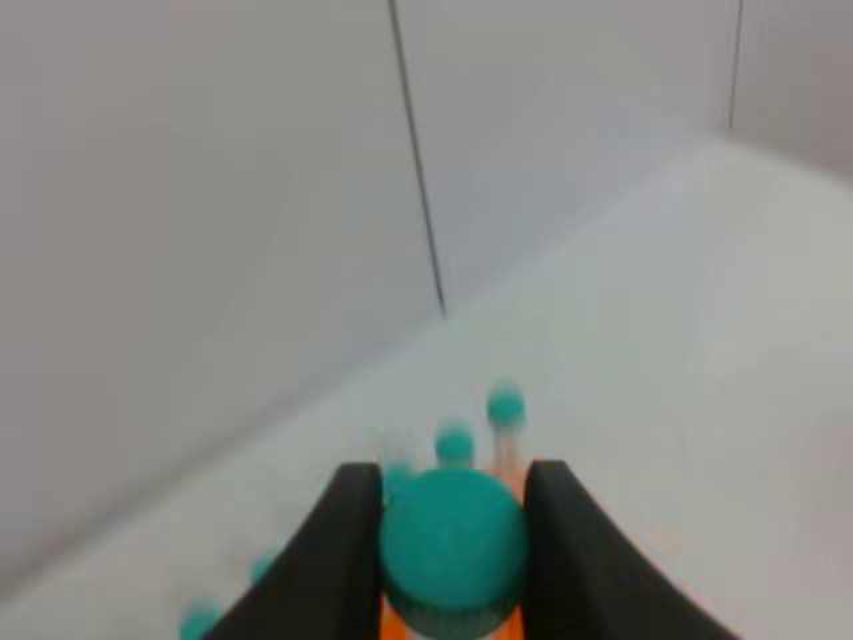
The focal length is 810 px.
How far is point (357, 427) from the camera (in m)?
0.634
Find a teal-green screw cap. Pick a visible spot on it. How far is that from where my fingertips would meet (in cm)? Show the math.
Where the fingertips would meet: at (455, 521), depth ≈ 12.4 cm
Teal-green screw cap: at (504, 406), depth ≈ 61.6 cm
Forward = object depth − fingertip depth = 61.6 − 12.4 = 49.2 cm
Right of the fingertips ≈ 5.1 cm
Down from the fingertips ≈ 3.2 cm
Total distance = √(forward² + right² + down²) = √(49.2² + 5.1² + 3.2²) = 49.6 cm
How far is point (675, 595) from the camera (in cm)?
8.6
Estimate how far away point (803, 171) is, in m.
0.847
